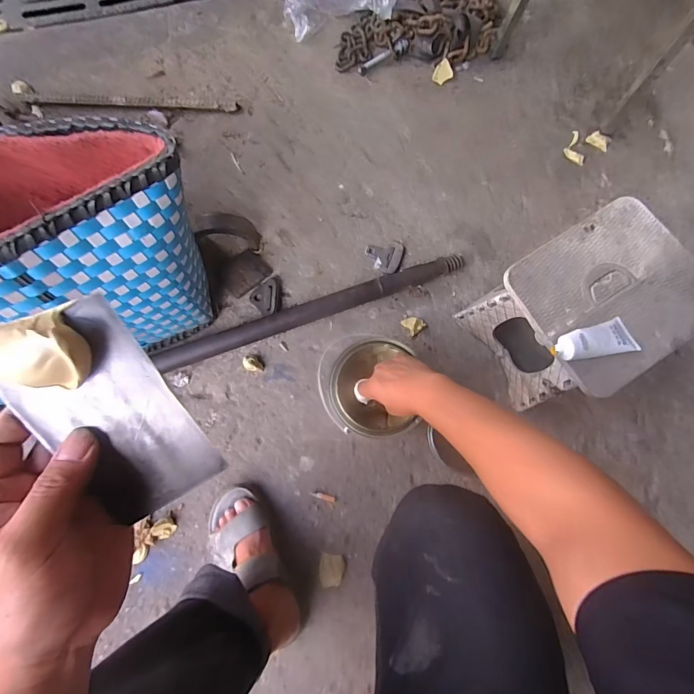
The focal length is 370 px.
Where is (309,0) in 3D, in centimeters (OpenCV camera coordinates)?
(-9.6, -88.1, 90.8)

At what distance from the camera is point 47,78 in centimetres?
88.3

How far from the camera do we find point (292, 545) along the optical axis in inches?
26.82

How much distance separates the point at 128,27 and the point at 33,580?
1241 mm

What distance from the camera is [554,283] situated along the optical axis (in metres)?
0.545

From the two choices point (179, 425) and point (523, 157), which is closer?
point (179, 425)

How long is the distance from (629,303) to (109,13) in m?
1.380

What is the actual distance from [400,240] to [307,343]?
0.300m

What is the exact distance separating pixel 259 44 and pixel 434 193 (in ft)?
1.953

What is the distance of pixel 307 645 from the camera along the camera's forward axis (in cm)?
65.4

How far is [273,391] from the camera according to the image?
0.735 m

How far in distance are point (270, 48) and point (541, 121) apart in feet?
2.279

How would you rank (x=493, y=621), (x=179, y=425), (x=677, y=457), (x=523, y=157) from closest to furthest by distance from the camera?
(x=179, y=425)
(x=493, y=621)
(x=677, y=457)
(x=523, y=157)

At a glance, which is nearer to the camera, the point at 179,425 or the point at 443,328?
the point at 179,425

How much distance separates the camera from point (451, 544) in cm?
38.6

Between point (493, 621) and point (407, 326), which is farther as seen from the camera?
point (407, 326)

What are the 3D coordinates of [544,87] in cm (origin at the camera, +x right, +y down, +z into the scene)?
(49.0, -64.5, 88.4)

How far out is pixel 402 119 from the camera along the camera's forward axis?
2.812ft

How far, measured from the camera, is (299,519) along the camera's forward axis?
2.256ft

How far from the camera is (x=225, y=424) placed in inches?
28.33

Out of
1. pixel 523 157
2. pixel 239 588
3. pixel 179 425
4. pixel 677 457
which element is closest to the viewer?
pixel 179 425

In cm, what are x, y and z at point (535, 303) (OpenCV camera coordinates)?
(27.9, -6.5, 53.9)

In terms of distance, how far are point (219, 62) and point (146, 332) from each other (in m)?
0.728
